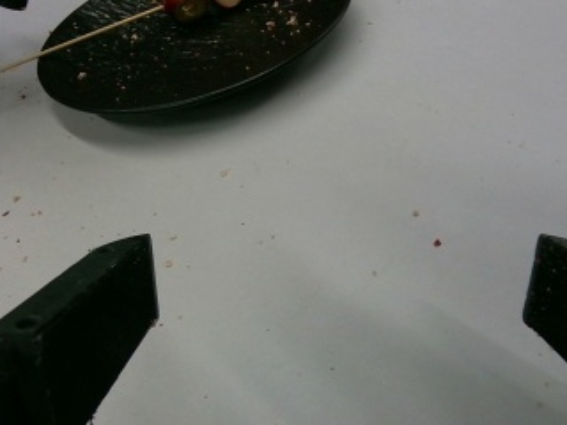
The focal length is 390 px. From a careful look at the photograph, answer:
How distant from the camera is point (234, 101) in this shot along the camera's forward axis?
0.221 metres

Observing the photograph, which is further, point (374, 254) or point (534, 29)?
point (534, 29)

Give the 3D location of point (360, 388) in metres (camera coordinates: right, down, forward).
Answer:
(0.024, 0.054, 0.116)

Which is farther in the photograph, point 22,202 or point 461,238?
point 22,202

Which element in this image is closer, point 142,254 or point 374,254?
point 142,254

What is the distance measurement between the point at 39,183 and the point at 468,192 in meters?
0.214

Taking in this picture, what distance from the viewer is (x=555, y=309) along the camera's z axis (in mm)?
78

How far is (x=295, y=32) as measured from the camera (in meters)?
0.224

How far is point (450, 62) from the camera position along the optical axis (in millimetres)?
203

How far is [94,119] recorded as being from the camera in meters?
0.241

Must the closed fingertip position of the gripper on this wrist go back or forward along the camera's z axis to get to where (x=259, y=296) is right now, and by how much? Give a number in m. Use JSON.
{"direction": "forward", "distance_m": 0.031}

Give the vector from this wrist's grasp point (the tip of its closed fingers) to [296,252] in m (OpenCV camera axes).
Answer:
(-0.010, 0.009, 0.040)

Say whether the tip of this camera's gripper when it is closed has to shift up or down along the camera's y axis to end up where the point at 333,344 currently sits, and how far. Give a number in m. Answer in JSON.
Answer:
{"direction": "down", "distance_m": 0.037}

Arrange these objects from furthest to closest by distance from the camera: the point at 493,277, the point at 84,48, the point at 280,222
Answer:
1. the point at 84,48
2. the point at 280,222
3. the point at 493,277

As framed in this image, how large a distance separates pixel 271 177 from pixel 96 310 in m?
0.117

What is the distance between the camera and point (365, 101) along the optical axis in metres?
0.197

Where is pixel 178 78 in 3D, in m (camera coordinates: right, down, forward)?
(-0.061, -0.078, 0.227)

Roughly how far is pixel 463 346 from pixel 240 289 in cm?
7.9

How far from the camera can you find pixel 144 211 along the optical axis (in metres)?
0.183

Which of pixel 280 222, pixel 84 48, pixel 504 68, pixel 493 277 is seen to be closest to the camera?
pixel 493 277

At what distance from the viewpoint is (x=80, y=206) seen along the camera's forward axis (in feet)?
0.639

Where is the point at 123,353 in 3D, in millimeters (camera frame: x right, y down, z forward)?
(-32, 28, 78)

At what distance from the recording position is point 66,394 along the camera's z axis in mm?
62

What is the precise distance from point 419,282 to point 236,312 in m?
0.066

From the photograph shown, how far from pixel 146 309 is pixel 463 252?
107 mm

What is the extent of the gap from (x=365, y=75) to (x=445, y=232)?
0.361 feet

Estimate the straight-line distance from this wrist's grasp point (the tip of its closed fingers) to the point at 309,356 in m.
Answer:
0.044
